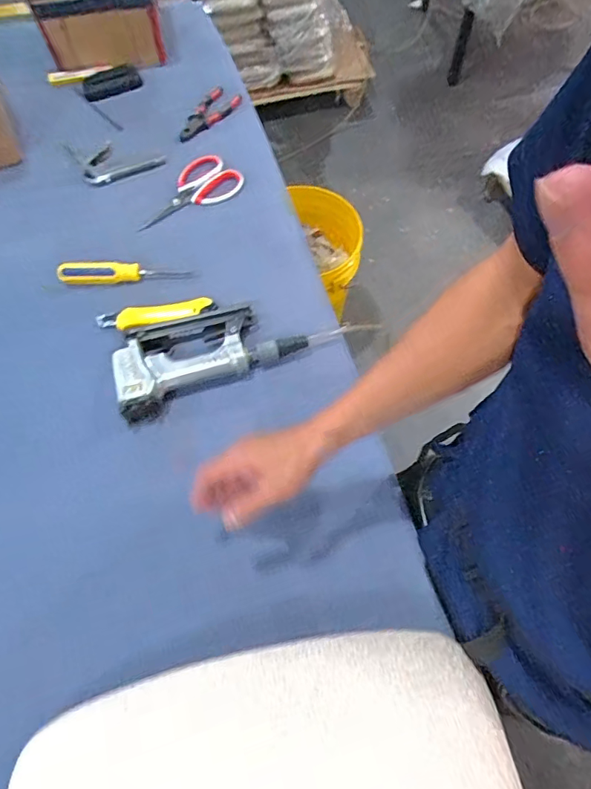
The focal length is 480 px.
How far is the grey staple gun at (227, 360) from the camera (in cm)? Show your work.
Opposite edges: (121, 415), (305, 335)
Real span across the view ≈ 27.3 cm
Span in the image = √((305 - 121)² + (415 - 335)²) = 201 px
Distance from the camera = focal length · real span / span in the image = 480 · 27.3 / 201 = 65.2 cm
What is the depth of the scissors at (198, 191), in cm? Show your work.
Opposite edges: (141, 226), (241, 190)
Real span across the view ≈ 17.3 cm
Span in the image = √((241 - 141)² + (226 - 190)²) = 106 px
Distance from the camera = focal length · real span / span in the image = 480 · 17.3 / 106 = 78.3 cm
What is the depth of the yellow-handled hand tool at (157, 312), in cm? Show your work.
Opposite edges: (97, 325), (214, 302)
Real span across the view ≈ 16.6 cm
Span in the image = √((214 - 97)² + (325 - 302)²) = 119 px
Distance from the camera = focal length · real span / span in the image = 480 · 16.6 / 119 = 67.0 cm
